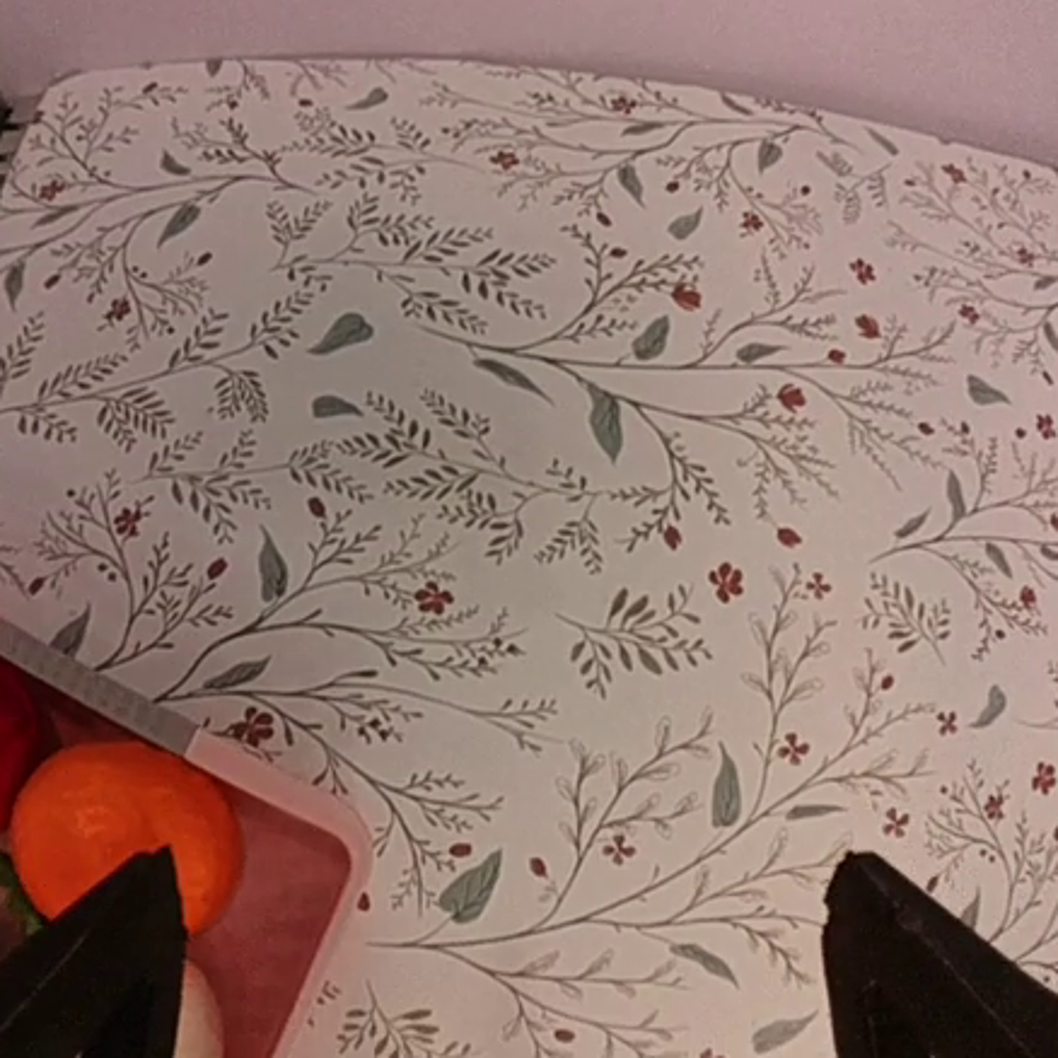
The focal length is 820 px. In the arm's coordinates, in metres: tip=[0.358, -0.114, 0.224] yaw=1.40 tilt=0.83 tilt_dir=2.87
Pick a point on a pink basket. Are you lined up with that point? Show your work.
Pink basket: pixel (264, 952)
Spot straight below the gripper: (441, 837)
Error right in the image ≈ -0.068 m
Error up in the image ≈ -0.050 m
Image right, in the arm's axes = (cos(yaw), sin(yaw)) = (cos(1.40), sin(1.40)) = (0.170, 0.985)
Image up, in the arm's axes = (-sin(yaw), cos(yaw)) = (-0.985, 0.170)
Move = error right · image right + error up · image up = -0.068 · (0.170, 0.985) + (-0.050) · (-0.985, 0.170) = (0.038, -0.075) m
Goal = tip + move = (0.358, -0.114) + (0.038, -0.075) = (0.396, -0.189) m
Distance to move = √(0.038² + (-0.075)²) = 0.084 m
Lined up (within 0.02 m)? 0.084 ≥ 0.02, so no
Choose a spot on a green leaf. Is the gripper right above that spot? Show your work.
Green leaf: pixel (464, 899)
Spot straight below the gripper: (441, 837)
Error right in the image ≈ 0.010 m
Error up in the image ≈ -0.026 m
Image right, in the arm's axes = (cos(yaw), sin(yaw)) = (cos(1.40), sin(1.40)) = (0.170, 0.985)
Image up, in the arm's axes = (-sin(yaw), cos(yaw)) = (-0.985, 0.170)
Move = error right · image right + error up · image up = 0.010 · (0.170, 0.985) + (-0.026) · (-0.985, 0.170) = (0.027, 0.005) m
Goal = tip + move = (0.358, -0.114) + (0.027, 0.005) = (0.385, -0.109) m
Distance to move = √(0.027² + 0.005²) = 0.027 m
Lined up (within 0.02 m)? 0.027 ≥ 0.02, so no
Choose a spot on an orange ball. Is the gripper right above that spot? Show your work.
Orange ball: pixel (105, 803)
Spot straight below the gripper: (441, 837)
Error right in the image ≈ -0.114 m
Error up in the image ≈ 0.005 m
Image right, in the arm's axes = (cos(yaw), sin(yaw)) = (cos(1.40), sin(1.40)) = (0.170, 0.985)
Image up, in the arm's axes = (-sin(yaw), cos(yaw)) = (-0.985, 0.170)
Move = error right · image right + error up · image up = -0.114 · (0.170, 0.985) + 0.005 · (-0.985, 0.170) = (-0.024, -0.111) m
Goal = tip + move = (0.358, -0.114) + (-0.024, -0.111) = (0.334, -0.225) m
Distance to move = √((-0.024)² + (-0.111)²) = 0.114 m
Lined up (within 0.02 m)? 0.114 ≥ 0.02, so no
